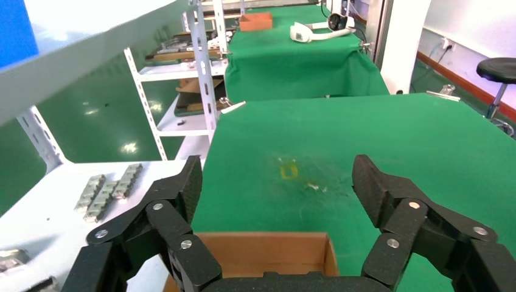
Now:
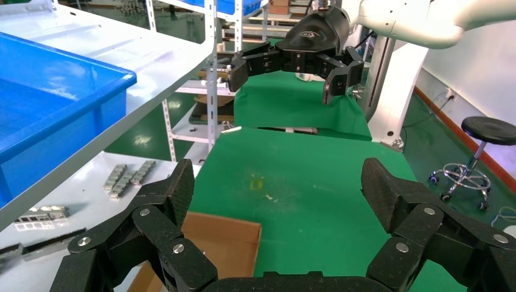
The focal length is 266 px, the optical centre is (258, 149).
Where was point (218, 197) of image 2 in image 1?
[241, 199]
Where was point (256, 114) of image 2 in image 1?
[253, 90]
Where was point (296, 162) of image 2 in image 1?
[333, 133]
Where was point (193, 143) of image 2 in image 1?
[184, 139]
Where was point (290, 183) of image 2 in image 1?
[336, 161]
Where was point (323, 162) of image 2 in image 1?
[367, 126]
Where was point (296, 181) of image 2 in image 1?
[343, 157]
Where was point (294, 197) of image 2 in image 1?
[349, 180]
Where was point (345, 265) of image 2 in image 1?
hidden
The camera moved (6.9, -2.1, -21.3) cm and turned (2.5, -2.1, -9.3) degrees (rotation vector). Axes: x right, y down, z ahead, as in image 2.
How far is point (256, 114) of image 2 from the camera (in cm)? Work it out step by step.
In image 1: (253, 90)
Lens distortion: small
Without the rotation = (253, 90) rotated by (-2.5, 2.1, 9.3) degrees = (271, 103)
Parallax in x = 271 - 256 = 15 px
Pixels from centre = 271 - 258 = 13 px
Depth = (focal length * move right - pixels from centre * move ahead) / parallax = (266 * 6.9 - 13 * (-21.3)) / 15 = (1835.4 - (-276.9)) / 15 = 2112.3 / 15 = 140.8 cm
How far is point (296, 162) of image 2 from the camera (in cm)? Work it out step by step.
In image 1: (333, 133)
Lens distortion: small
Without the rotation = (333, 133) rotated by (-2.5, 2.1, 9.3) degrees = (344, 158)
Parallax in x = 344 - 296 = 48 px
Pixels from centre = 344 - 258 = 86 px
Depth = (focal length * move right - pixels from centre * move ahead) / parallax = (266 * 6.9 - 86 * (-21.3)) / 48 = (1835.4 - (-1831.8)) / 48 = 3667.2 / 48 = 76.4 cm
